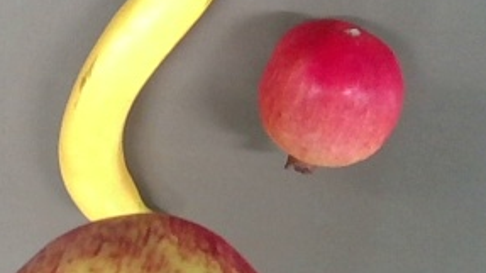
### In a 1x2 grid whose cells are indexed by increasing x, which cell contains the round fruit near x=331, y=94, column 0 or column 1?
Column 1

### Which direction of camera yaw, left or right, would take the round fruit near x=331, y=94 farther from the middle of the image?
Left

